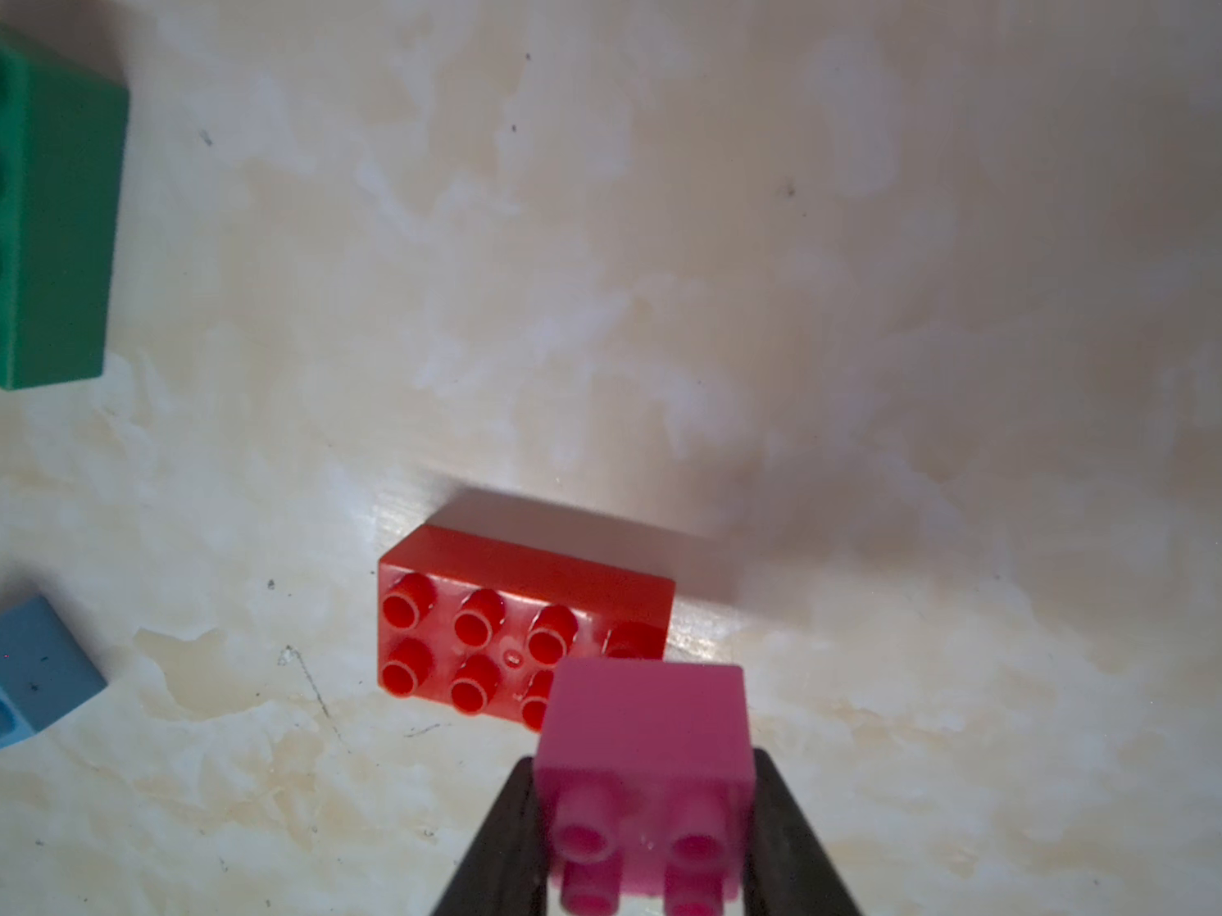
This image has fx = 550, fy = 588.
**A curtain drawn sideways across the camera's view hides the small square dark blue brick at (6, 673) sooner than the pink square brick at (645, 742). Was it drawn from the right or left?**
Left

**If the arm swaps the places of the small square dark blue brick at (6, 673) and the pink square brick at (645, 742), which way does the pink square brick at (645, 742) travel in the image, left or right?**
Left

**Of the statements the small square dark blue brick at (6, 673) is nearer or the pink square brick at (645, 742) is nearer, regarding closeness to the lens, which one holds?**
The pink square brick is nearer

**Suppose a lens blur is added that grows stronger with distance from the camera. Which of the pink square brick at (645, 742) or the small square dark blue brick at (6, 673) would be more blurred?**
The small square dark blue brick

